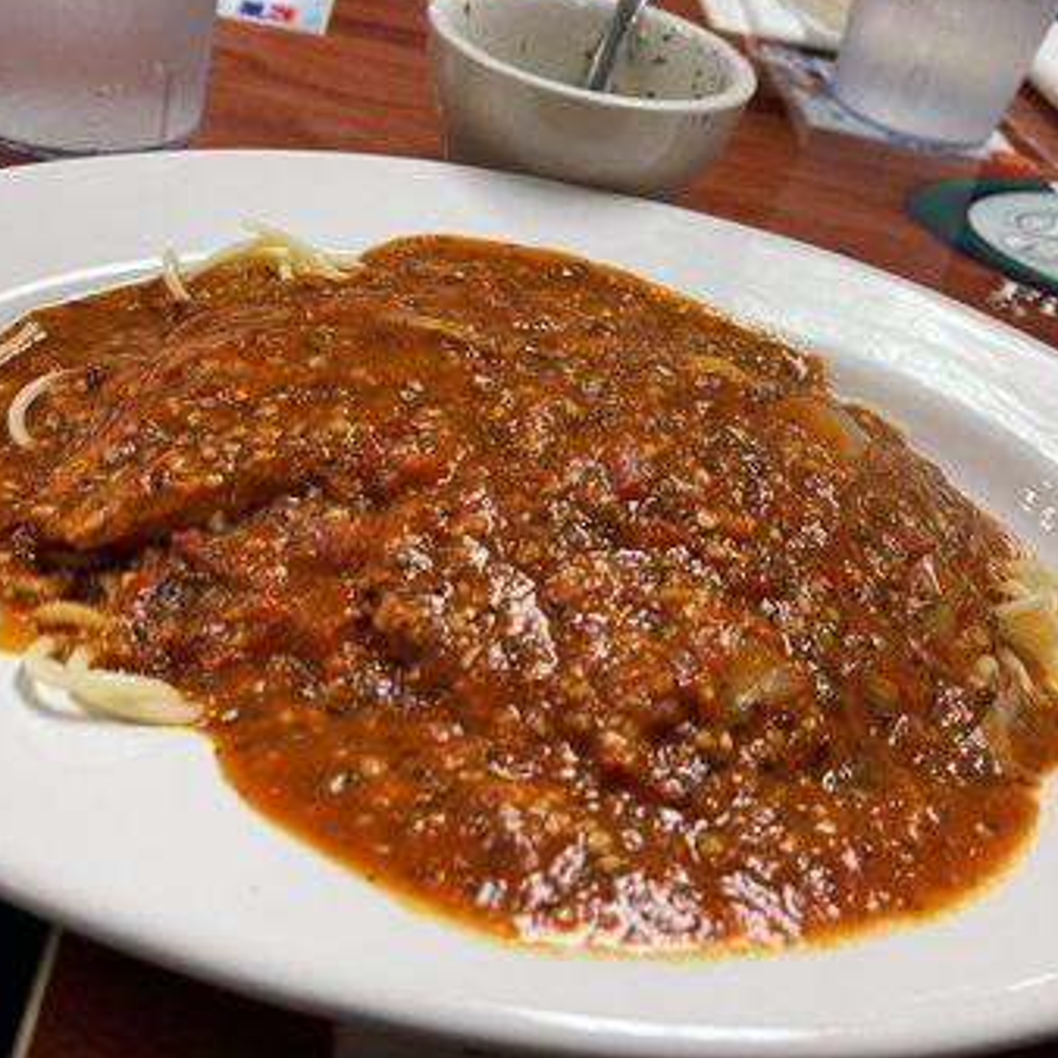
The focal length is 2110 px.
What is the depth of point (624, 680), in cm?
48.0
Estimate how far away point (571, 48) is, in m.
0.717
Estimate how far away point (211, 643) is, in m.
0.482
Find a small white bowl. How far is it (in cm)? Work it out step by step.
Location: (564, 120)
Edge pixels: (430, 54), (734, 123)
Span in the image = √((734 − 430)² + (123 − 54)²) = 312 px
Real span ≈ 9.8 cm
Distance = focal length × real span ÷ span in the image = 2110 × 9.8 ÷ 312 = 66.3 cm
